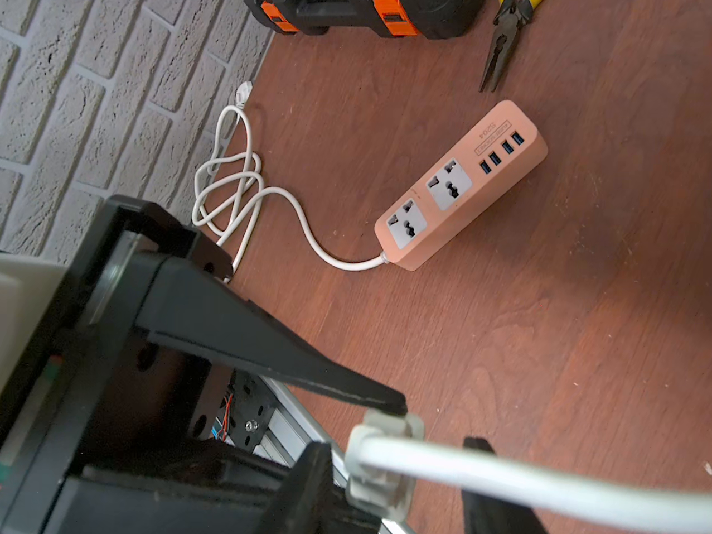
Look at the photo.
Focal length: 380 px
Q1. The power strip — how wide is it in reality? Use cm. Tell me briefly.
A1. Something like 5.6 centimetres.

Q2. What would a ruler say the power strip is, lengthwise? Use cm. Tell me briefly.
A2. Roughly 15.9 centimetres at its longest.

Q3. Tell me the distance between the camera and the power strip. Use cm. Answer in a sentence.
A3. The camera is 29.9 centimetres from the power strip.

